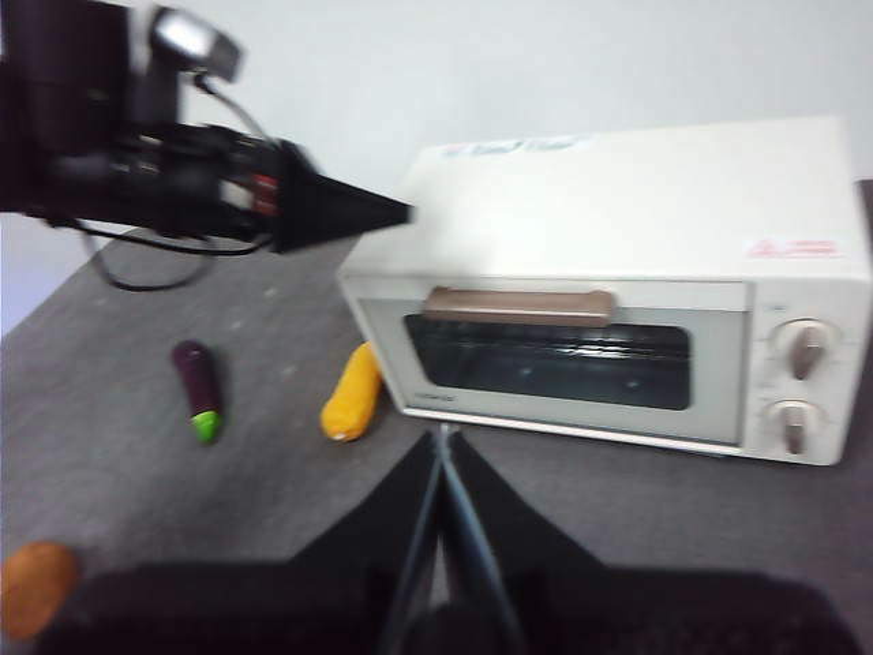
### Suppose you drive the end effector forward by 0.42 m. Would you still come up short of the oven? (Y/N)
N

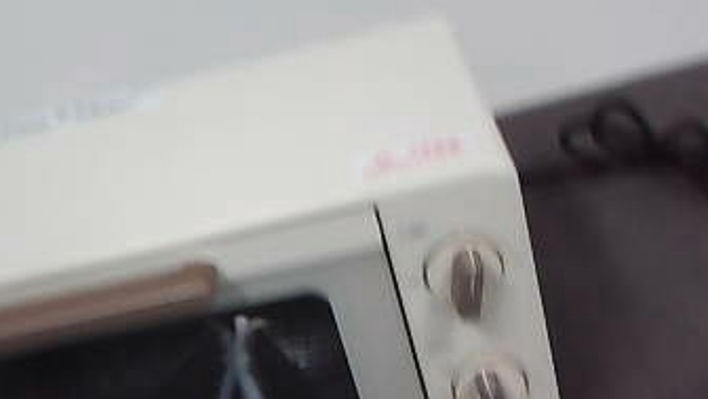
### Suppose you drive the end effector forward by 0.5 m. Would you still come up short of the oven seen at x=188, y=233? (Y/N)
N

